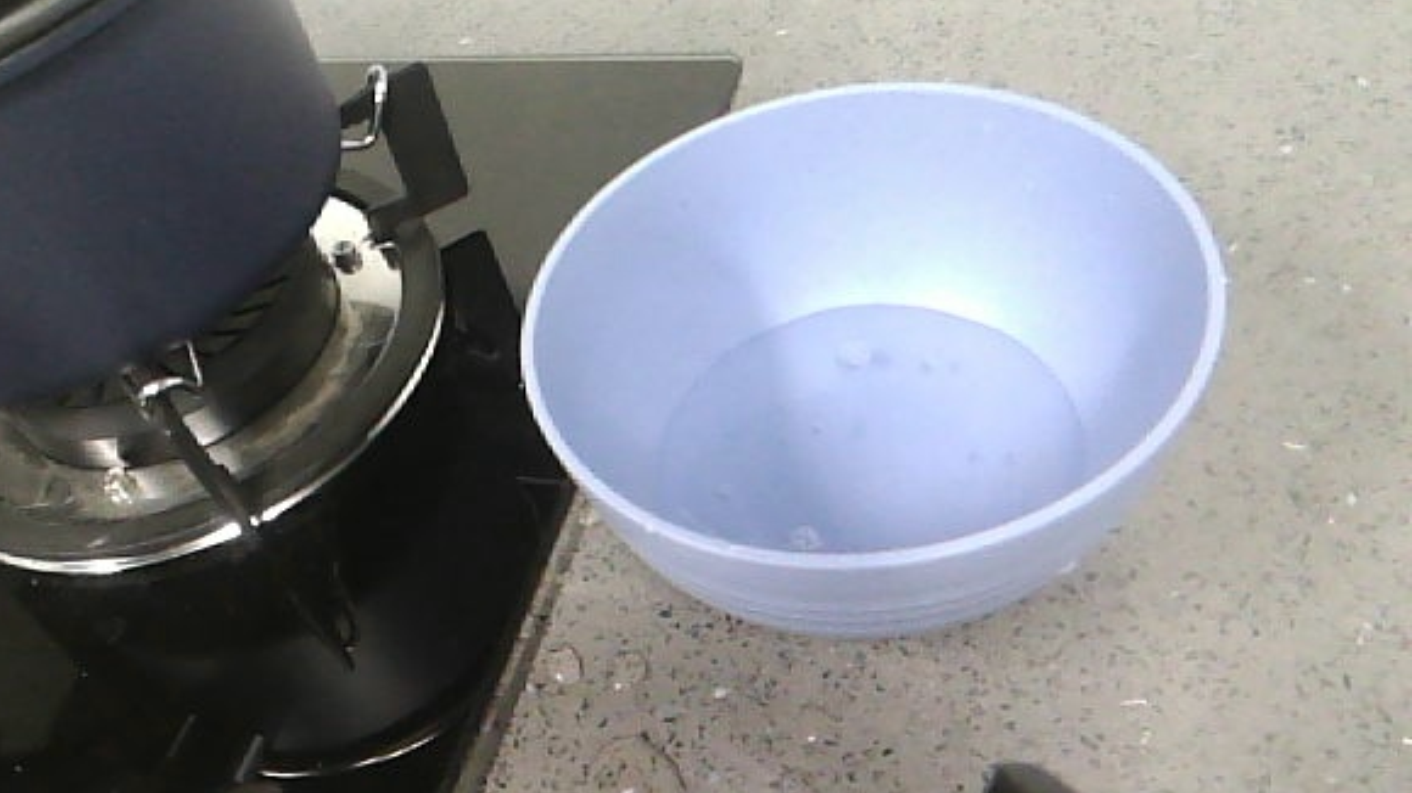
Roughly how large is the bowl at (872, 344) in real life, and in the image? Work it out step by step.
Actual size ≈ 14.0 cm
Opposite edges: (524, 360), (1216, 360)
Size in the image = 1216 - 524 = 692 px
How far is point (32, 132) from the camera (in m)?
0.250
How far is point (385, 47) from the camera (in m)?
0.506
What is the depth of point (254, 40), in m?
0.284
